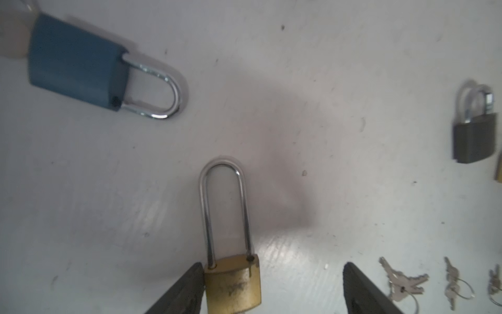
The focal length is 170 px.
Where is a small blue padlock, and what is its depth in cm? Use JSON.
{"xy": [79, 64], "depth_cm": 6.7}
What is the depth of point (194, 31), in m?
0.084
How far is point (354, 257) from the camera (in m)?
0.131
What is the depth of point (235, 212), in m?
0.102
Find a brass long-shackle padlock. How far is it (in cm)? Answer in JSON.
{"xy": [232, 284], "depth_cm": 9.3}
